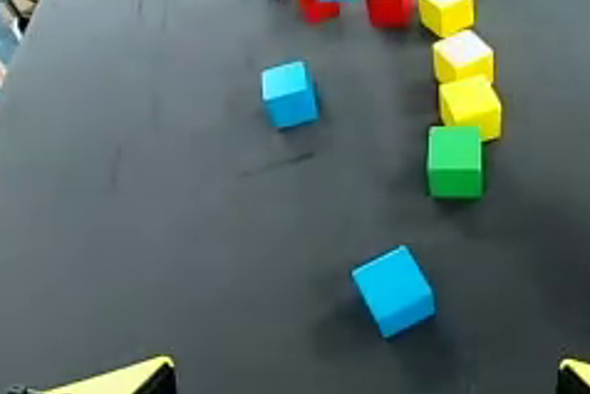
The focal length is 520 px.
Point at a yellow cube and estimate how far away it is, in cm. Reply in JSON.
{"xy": [469, 102], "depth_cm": 30.6}
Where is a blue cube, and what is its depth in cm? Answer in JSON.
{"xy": [392, 283], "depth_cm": 25.0}
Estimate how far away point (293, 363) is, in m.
0.263
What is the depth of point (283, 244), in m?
0.308
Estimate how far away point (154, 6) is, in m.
0.498
